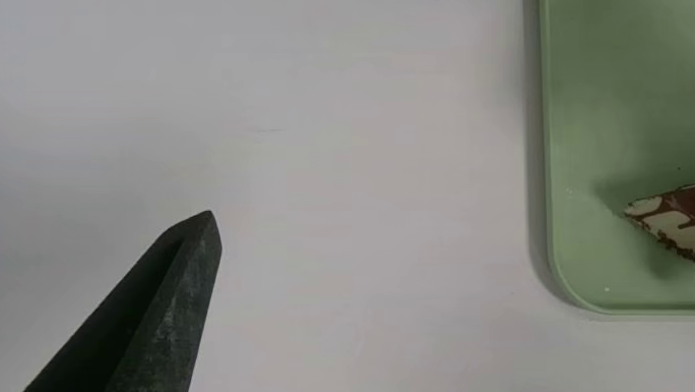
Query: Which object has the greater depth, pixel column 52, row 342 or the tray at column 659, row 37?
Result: That would be the tray at column 659, row 37.
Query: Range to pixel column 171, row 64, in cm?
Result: Roughly 35.1 centimetres from the viewpoint.
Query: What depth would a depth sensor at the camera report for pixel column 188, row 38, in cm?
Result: Depth: 35.5 centimetres.
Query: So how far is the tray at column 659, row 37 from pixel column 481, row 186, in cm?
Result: Roughly 15.1 centimetres in a straight line.
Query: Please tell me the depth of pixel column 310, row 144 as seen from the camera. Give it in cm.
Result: Roughly 34.9 centimetres.
